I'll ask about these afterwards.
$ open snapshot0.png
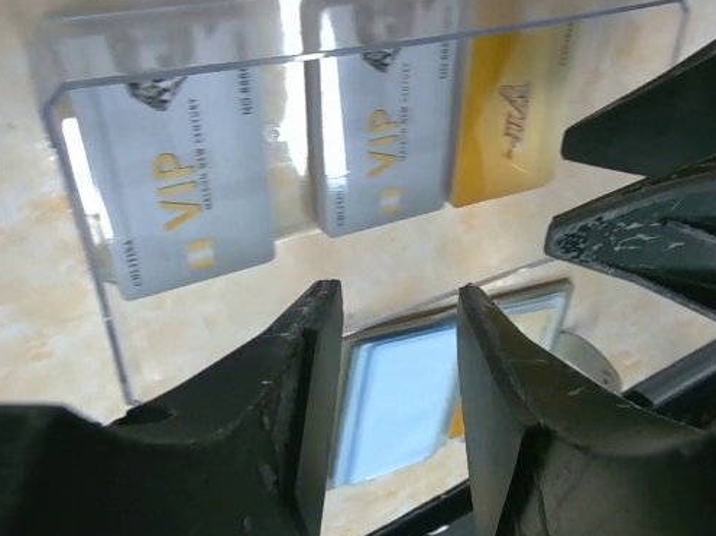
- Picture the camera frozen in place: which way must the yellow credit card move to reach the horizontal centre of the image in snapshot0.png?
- left
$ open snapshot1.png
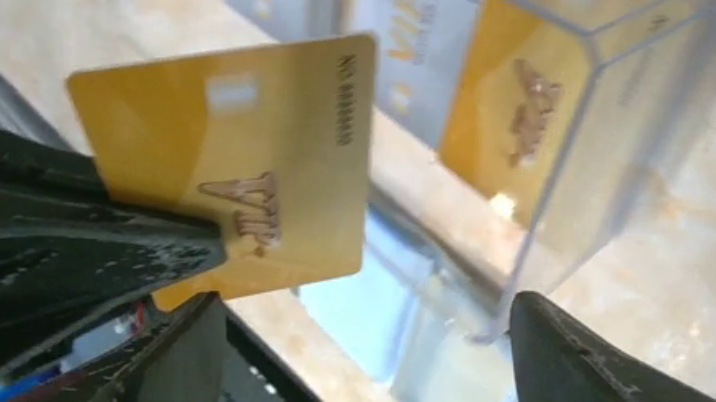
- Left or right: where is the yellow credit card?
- left
